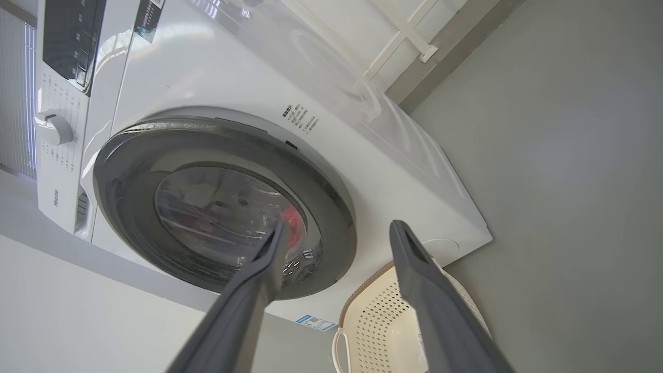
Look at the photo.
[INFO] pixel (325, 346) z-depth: 802 mm
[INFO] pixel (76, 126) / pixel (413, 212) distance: 576 mm
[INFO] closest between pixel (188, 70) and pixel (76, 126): pixel (188, 70)
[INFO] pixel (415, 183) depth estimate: 413 mm
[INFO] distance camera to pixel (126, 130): 333 mm
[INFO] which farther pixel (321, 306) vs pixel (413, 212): pixel (321, 306)
